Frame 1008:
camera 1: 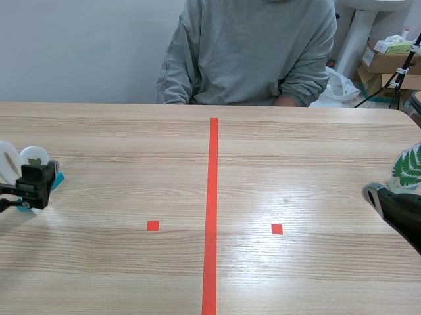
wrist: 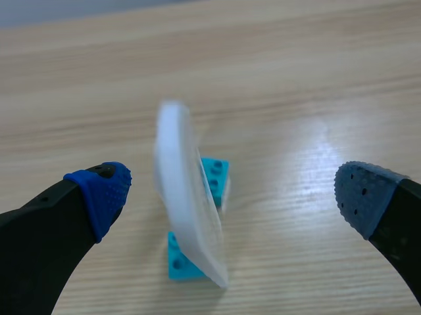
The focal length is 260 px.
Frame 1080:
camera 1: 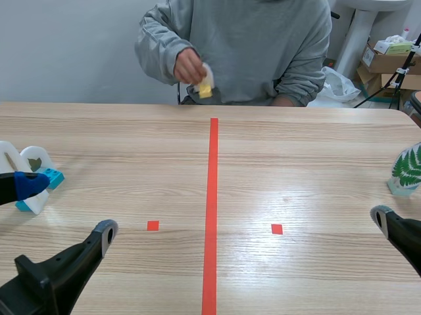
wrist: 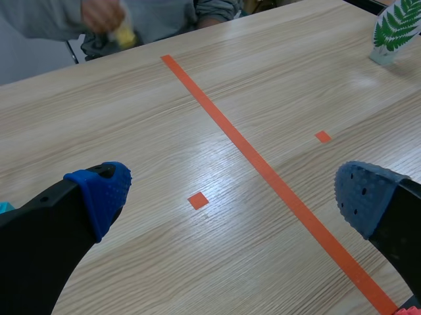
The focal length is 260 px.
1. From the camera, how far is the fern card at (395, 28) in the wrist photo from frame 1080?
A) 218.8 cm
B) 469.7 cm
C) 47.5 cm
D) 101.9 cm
C
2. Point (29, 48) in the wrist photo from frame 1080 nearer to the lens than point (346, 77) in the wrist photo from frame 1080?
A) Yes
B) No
B
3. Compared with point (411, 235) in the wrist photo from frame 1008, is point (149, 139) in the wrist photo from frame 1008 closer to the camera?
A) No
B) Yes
A
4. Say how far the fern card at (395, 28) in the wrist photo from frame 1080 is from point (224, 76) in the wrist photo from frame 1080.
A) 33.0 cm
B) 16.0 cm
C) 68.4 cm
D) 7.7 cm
A
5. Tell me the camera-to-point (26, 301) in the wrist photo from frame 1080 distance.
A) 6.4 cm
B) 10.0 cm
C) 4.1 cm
A
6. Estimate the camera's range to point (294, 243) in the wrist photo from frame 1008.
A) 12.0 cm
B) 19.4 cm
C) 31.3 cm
B
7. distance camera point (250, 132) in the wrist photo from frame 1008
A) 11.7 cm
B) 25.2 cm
B
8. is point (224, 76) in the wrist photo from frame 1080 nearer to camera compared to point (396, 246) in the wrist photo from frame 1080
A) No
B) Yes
A
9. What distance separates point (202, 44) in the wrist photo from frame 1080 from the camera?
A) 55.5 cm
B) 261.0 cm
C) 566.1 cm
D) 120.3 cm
A
